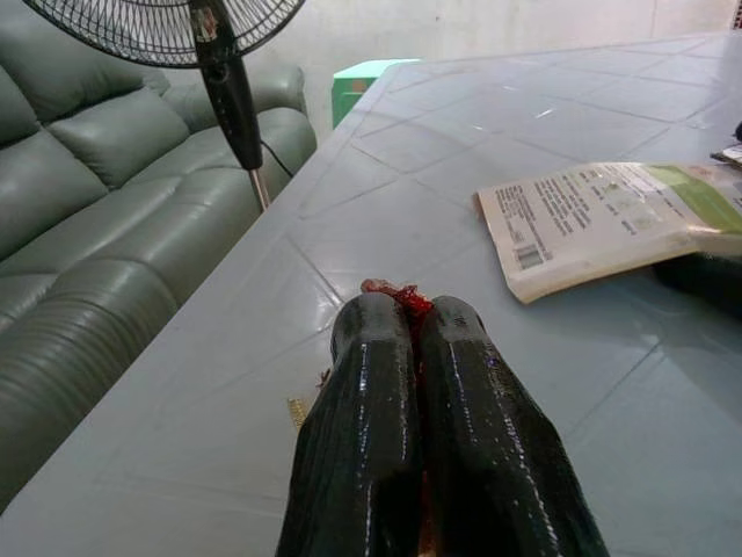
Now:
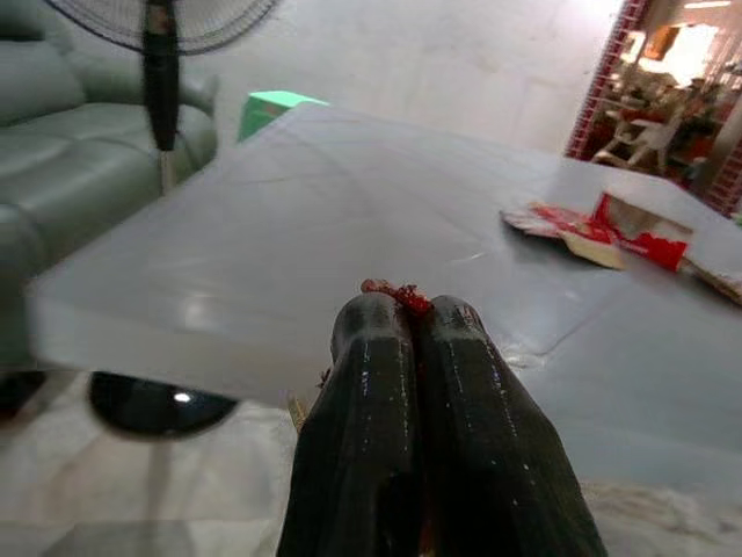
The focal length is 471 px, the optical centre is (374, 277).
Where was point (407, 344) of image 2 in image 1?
on the gripper
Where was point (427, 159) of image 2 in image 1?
[570, 91]
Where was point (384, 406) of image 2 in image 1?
on the gripper
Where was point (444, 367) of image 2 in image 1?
on the gripper
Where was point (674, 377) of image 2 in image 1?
out of view
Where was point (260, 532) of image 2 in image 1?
out of view
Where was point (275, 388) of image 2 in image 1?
out of view
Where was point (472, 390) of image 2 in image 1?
on the gripper
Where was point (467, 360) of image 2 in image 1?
on the gripper
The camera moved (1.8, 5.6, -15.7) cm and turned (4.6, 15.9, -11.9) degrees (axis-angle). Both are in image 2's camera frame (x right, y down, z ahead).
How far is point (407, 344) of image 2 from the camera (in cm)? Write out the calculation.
Match in image 1: it moves with the camera, so can't triangulate
Depth by eye ≈ 7.8 cm
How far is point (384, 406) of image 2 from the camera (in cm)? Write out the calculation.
Match in image 1: it moves with the camera, so can't triangulate
Depth by eye ≈ 6.3 cm
